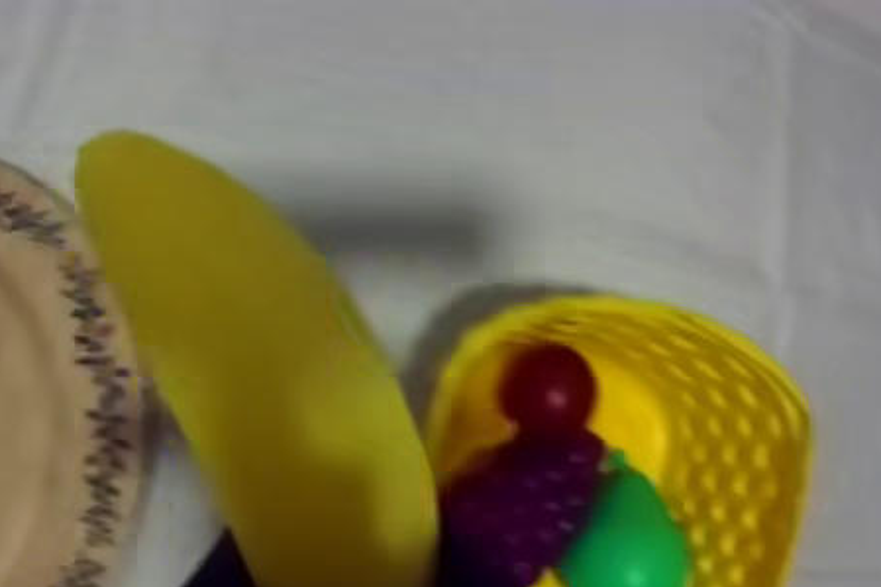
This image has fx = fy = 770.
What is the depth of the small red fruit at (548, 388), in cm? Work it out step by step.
Physical size ~ 4.6 cm
Edges: (499, 388), (595, 388)
Size in the image = 595 - 499 = 96 px
Depth = focal length * physical size / size in the image = 770 * 4.6 / 96 = 36.9 cm
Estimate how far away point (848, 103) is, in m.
0.420
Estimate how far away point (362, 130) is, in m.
0.390
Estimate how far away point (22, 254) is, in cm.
36.3
